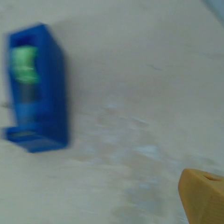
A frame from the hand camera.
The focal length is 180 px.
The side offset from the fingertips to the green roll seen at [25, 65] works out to 6.9 cm to the left.
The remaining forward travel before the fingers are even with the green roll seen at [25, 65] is 13.5 cm.
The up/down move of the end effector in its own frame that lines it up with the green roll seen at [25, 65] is 2.6 cm up.
